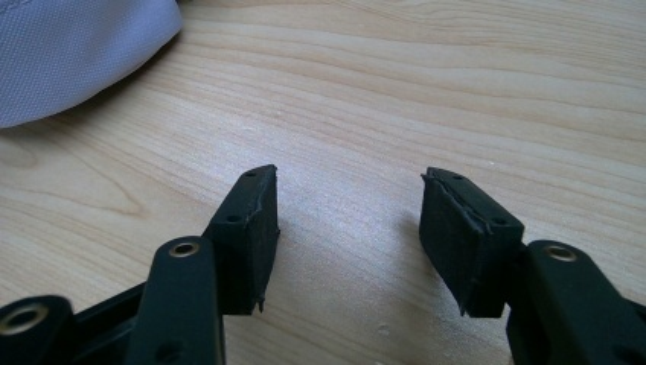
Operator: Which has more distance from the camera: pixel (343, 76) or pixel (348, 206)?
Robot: Pixel (343, 76).
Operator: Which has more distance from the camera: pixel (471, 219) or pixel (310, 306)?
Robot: Pixel (310, 306).
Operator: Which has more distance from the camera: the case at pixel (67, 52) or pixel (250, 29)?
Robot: Pixel (250, 29).
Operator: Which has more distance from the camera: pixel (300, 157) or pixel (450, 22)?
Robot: Pixel (450, 22).
